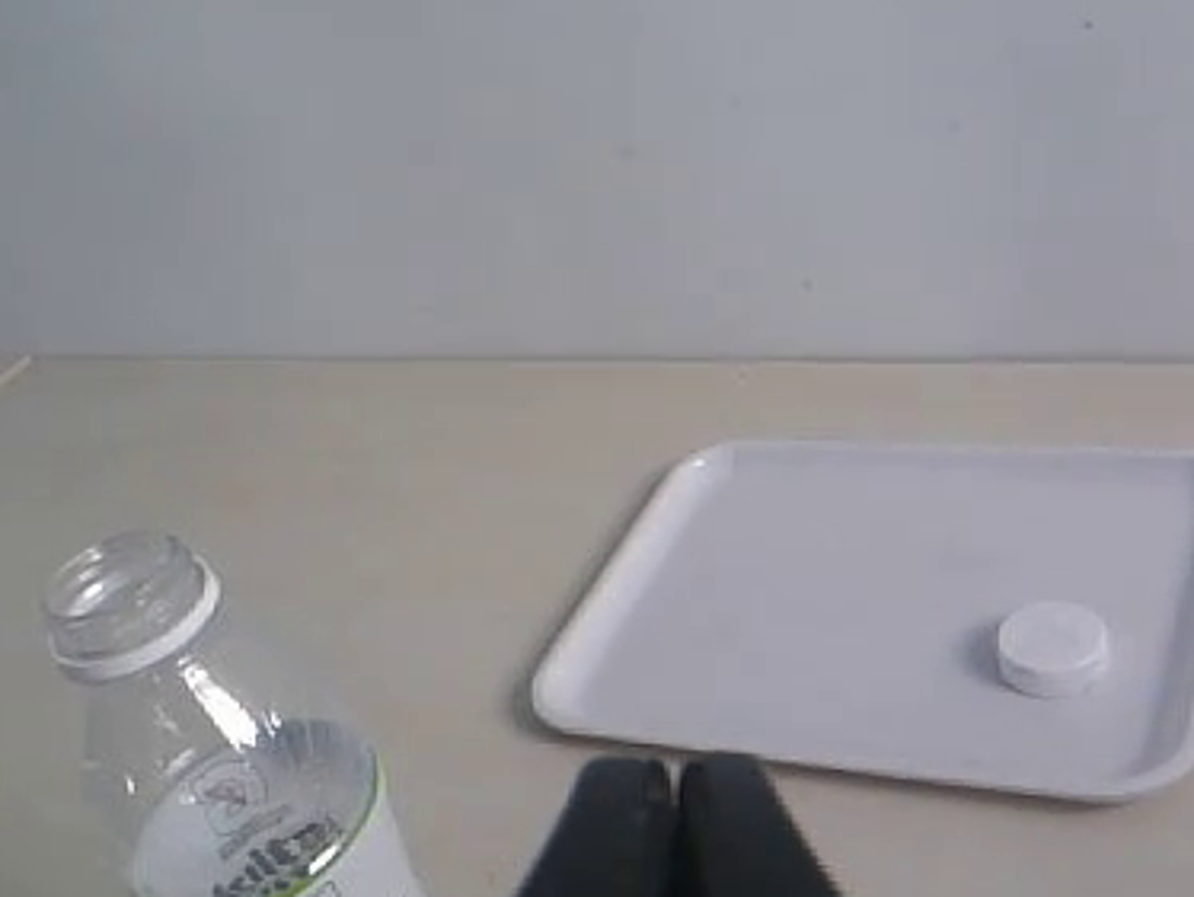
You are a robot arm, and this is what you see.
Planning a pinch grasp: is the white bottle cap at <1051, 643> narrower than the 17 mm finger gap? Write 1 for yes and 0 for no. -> 0
